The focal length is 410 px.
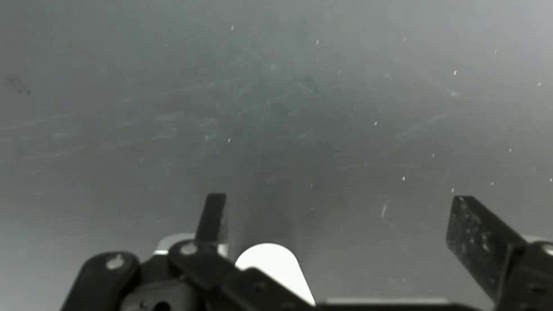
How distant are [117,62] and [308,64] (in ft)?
0.481

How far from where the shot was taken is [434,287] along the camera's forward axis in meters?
0.395

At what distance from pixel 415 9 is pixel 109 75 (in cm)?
23.7

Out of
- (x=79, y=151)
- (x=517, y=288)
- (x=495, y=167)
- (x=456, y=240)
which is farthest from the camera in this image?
(x=495, y=167)

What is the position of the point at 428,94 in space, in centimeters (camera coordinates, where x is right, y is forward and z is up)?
(12.2, 33.6, 4.9)

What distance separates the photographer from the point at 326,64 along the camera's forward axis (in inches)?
12.75

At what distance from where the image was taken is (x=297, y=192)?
35.6 cm

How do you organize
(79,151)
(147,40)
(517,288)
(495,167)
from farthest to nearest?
(495,167) > (79,151) > (147,40) > (517,288)

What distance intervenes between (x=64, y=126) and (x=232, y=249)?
175 millimetres

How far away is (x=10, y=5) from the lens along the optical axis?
0.975ft

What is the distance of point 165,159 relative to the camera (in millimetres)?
340

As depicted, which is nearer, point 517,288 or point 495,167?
point 517,288

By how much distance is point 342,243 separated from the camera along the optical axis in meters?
0.374

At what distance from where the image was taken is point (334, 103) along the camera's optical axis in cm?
33.4

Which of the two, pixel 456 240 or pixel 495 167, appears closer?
pixel 456 240

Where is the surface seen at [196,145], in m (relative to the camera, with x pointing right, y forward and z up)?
(-0.066, 0.338, 0.008)

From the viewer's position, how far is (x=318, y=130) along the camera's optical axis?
34.0 centimetres

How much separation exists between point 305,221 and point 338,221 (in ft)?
0.095

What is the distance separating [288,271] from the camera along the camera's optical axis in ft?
1.107

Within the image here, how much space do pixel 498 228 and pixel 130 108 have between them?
0.902ft

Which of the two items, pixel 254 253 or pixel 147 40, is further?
pixel 254 253

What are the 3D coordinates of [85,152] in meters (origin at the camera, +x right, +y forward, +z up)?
(-0.157, 0.334, 0.003)

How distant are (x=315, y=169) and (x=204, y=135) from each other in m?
0.097
